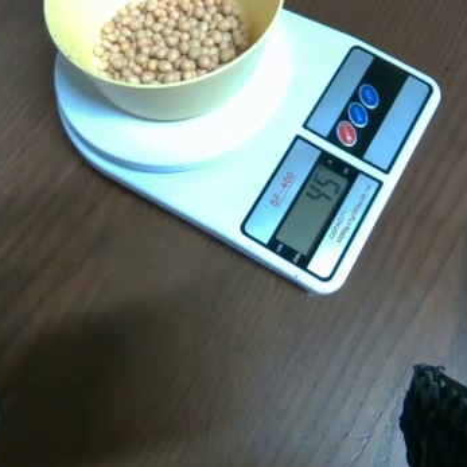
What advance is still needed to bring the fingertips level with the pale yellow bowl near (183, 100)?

Close to 152 mm.

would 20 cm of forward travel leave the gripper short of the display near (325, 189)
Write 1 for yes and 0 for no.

0

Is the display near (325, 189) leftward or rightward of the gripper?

Right.

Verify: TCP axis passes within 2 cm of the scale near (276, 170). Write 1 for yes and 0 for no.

0

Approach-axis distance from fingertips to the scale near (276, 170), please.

That'd be 169 mm.

